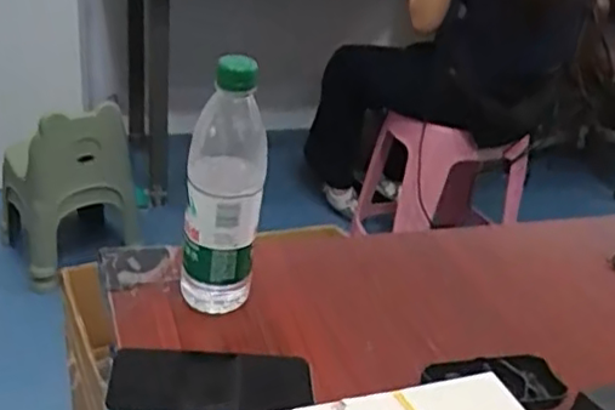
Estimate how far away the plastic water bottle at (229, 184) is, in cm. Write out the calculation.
Endpoints: (240, 54), (209, 315)
Physical size ≈ 22.1 cm
Apparent size = √((240 − 209)² + (315 − 54)²) = 263 px
Focal length ≈ 730 px
Depth = focal length × physical size / apparent size = 730 × 22.1 / 263 = 61.3 cm
